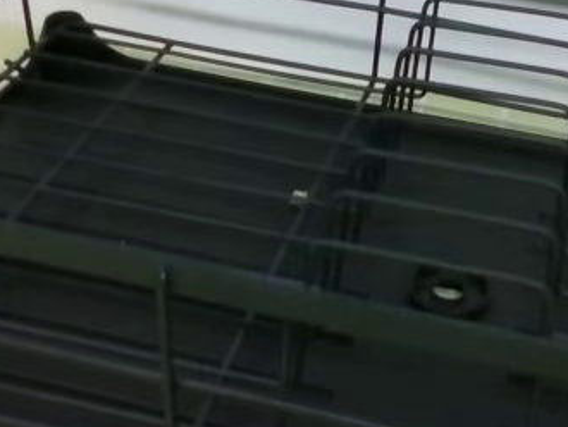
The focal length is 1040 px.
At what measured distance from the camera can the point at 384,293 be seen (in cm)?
46.1

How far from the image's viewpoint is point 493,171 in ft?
1.706

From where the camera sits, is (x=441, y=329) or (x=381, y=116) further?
(x=381, y=116)

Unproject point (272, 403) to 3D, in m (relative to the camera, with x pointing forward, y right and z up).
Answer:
(0.332, -0.003, -0.060)

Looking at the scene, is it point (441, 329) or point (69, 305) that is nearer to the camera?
point (441, 329)

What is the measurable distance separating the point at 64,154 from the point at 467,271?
21.8 centimetres

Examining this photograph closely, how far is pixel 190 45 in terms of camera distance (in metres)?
0.600

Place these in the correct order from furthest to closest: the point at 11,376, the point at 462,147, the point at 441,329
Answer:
the point at 462,147
the point at 11,376
the point at 441,329

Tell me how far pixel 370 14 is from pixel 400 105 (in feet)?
0.228

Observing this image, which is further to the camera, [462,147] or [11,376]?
[462,147]

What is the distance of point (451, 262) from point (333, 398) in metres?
0.103

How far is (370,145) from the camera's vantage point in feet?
1.773

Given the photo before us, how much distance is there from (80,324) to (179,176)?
0.362 feet

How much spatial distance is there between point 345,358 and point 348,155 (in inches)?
5.81

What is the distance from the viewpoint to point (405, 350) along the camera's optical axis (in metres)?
0.434

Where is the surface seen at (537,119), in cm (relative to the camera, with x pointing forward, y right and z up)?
(58.7, 14.4, 5.3)

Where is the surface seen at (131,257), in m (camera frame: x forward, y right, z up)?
(0.306, -0.044, -0.013)

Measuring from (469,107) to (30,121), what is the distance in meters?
0.241

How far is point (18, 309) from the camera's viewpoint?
1.457 ft

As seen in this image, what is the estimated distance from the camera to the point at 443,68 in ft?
1.994

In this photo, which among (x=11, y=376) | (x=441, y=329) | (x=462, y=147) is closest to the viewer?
(x=441, y=329)

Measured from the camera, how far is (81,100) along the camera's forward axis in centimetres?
57.6

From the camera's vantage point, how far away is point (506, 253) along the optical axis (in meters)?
0.486
